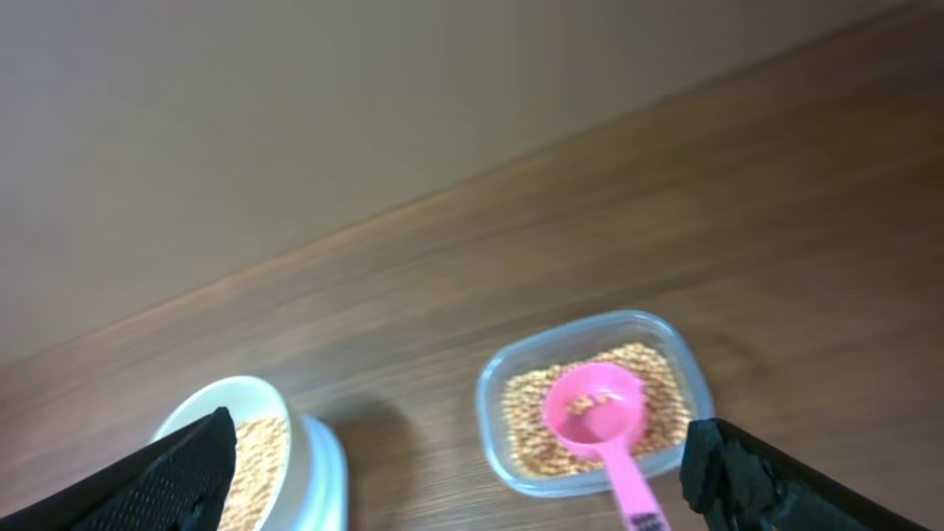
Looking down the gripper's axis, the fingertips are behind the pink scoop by 21.5 cm.
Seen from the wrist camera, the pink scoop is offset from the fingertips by 10.1 cm right.
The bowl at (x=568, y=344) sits 30.6 cm from the gripper's fingertips.
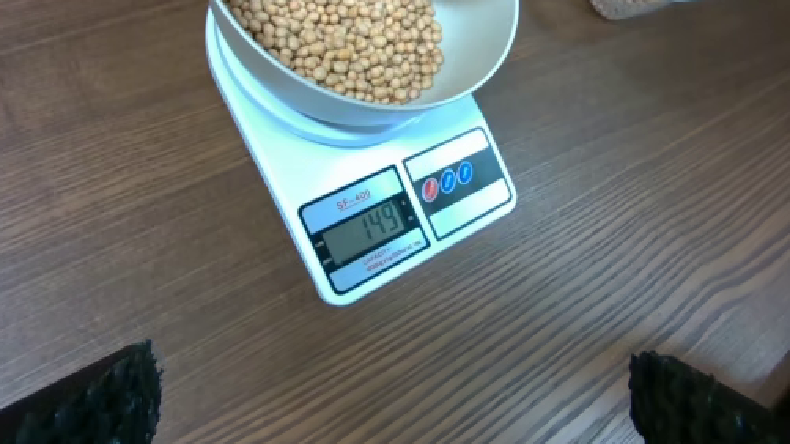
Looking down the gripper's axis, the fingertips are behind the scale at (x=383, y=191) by 20.6 cm.
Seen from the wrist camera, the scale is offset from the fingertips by 1.4 cm left.
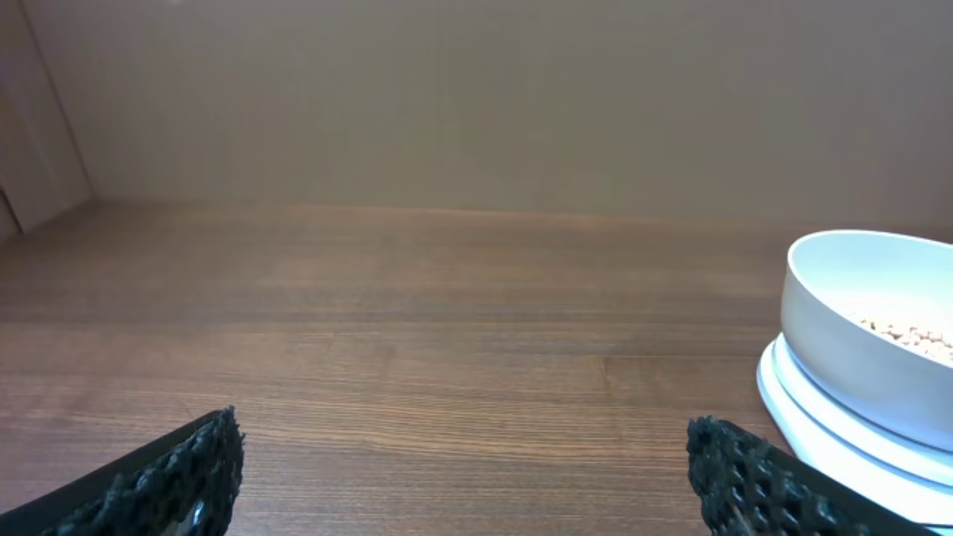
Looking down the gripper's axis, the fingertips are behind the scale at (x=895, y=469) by 11.5 cm.
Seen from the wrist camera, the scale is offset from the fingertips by 22.8 cm right.
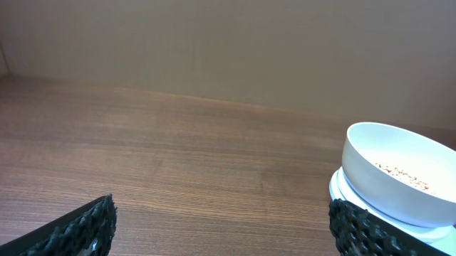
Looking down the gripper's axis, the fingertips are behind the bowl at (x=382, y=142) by 25.4 cm.
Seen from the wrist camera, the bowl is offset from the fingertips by 25.0 cm right.
